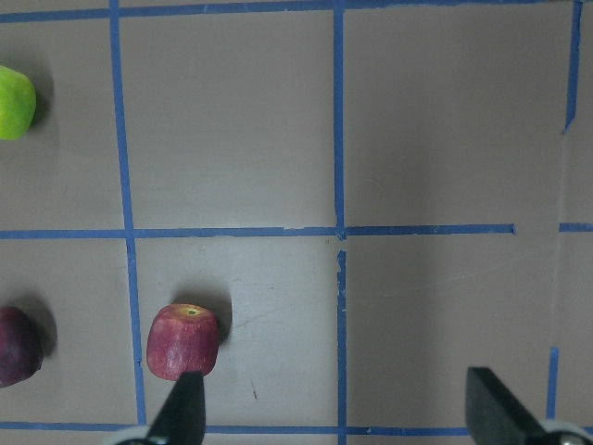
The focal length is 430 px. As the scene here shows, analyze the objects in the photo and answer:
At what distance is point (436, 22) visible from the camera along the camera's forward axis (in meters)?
0.444

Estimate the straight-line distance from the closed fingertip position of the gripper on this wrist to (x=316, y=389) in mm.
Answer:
370

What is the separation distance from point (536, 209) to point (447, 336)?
0.556 ft

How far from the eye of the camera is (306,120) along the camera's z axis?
1.522 feet

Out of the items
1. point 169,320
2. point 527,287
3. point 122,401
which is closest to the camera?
point 169,320

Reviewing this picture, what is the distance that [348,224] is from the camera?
47.7 cm

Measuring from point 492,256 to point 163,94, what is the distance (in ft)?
1.316

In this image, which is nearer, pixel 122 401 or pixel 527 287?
pixel 527 287

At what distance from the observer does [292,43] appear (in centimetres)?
45.4

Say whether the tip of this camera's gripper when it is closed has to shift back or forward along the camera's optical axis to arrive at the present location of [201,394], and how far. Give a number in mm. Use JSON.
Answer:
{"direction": "back", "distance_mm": 19}

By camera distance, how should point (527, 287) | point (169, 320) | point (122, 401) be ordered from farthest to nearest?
point (122, 401) → point (527, 287) → point (169, 320)

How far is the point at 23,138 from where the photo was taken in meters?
0.480

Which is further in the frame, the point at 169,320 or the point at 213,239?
the point at 213,239

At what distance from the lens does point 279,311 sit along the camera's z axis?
49.4 centimetres

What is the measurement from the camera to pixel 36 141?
47.9 cm

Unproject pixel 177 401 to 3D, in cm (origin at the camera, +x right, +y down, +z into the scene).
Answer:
(-3.5, 5.1, 12.4)

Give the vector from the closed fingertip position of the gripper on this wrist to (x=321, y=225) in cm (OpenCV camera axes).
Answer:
(1.3, -5.6, 31.8)

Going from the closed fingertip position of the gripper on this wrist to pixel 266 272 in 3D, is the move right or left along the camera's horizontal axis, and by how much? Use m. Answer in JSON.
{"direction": "left", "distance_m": 0.049}

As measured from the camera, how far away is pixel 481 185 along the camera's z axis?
464mm

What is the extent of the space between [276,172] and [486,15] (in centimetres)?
27.1

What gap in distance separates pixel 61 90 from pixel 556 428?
2.223 ft

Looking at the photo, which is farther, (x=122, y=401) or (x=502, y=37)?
(x=122, y=401)

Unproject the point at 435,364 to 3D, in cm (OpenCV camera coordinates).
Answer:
(15.7, 16.1, 49.3)

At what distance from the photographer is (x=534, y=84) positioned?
0.448 m

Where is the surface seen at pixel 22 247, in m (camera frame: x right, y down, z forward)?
(-0.320, 0.026, 0.496)

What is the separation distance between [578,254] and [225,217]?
1.280 feet

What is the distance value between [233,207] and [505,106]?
0.310 meters
